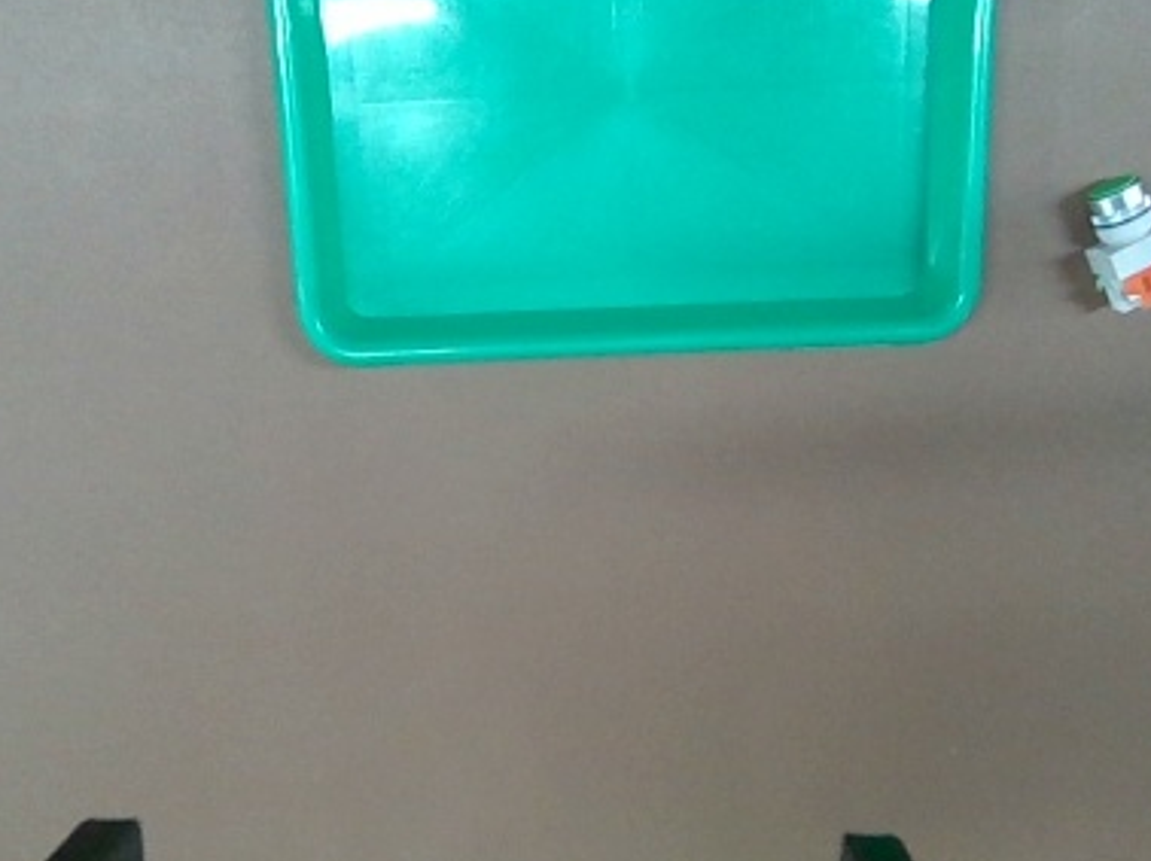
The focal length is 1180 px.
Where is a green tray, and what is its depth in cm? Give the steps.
Location: (625, 74)
Edges: (279, 89), (991, 63)
Size in pixels = sqrt((991 - 279)**2 + (89 - 63)**2) = 712 px
Physical size ~ 33.6 cm
Depth = focal length * physical size / size in pixels = 1180 * 33.6 / 712 = 55.7 cm
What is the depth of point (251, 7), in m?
0.563
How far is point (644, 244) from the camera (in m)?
0.599
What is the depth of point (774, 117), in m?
0.582
